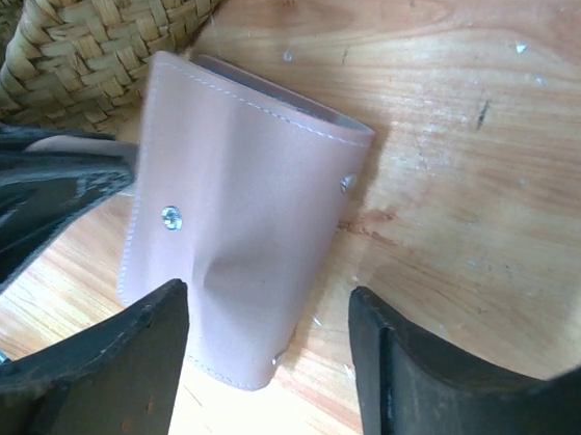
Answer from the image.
find the forward offset of the woven basket located at (16, 57) from the fingertips along the gripper's pointing direction
(in centimetres)
Approximately 4.0 cm

Is the gripper's aim off the brown wallet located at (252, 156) by no more than 2 cm? (yes/no)
No

Tell me the sideways distance I'd have to cover to line up with the woven basket located at (16, 57). (in centimetres)
Left 7.3 cm

